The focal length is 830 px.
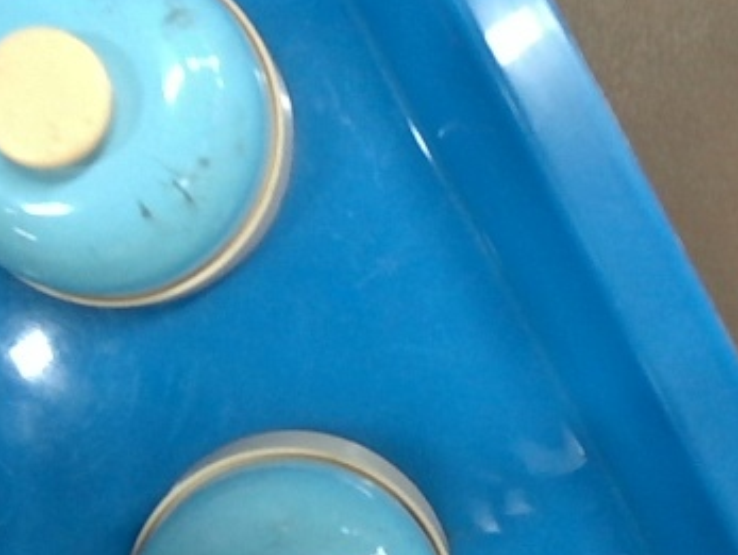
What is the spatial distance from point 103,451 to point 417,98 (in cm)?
9.5

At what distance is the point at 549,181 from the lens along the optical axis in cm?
13.4

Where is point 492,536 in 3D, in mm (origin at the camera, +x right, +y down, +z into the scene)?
(25, 53, 165)

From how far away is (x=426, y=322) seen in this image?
0.164 metres

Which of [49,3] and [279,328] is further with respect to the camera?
[279,328]

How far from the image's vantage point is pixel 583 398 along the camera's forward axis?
15.7 centimetres

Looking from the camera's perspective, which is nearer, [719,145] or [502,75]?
[502,75]

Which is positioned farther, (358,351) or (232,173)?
(358,351)

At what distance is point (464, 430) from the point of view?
0.539ft

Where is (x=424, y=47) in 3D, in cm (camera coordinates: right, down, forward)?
(1.0, -4.0, 14.7)

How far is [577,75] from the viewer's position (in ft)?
0.438

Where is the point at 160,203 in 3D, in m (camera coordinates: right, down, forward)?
(-0.033, -0.012, 0.131)

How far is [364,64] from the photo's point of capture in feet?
0.533

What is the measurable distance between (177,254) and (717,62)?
0.110 metres

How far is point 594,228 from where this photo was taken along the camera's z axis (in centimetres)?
13.4

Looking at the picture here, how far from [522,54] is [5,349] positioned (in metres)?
0.115

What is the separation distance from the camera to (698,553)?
14.6 centimetres

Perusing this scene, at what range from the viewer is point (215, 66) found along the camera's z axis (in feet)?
0.440

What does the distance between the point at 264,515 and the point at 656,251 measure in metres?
0.078

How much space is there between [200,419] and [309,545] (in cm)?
4.2
